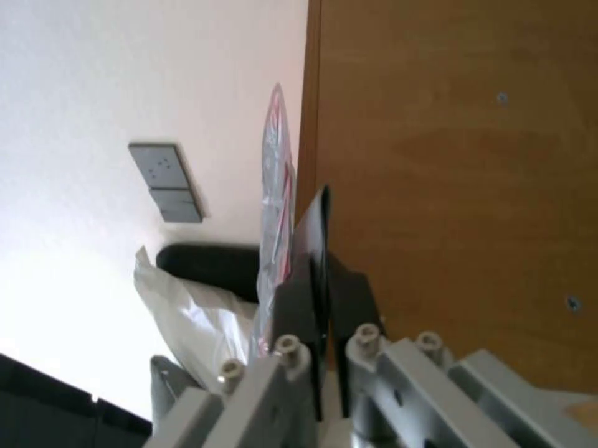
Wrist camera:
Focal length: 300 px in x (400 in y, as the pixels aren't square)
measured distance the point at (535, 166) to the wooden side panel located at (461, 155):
49 mm.
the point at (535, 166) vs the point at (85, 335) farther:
The point at (85, 335).
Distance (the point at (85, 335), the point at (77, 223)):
823 mm.
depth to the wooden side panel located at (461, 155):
212 mm.
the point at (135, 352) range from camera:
1426 mm.
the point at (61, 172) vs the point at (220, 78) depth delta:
162 mm.
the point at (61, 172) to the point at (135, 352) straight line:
1035 mm.
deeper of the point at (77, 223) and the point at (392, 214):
The point at (77, 223).
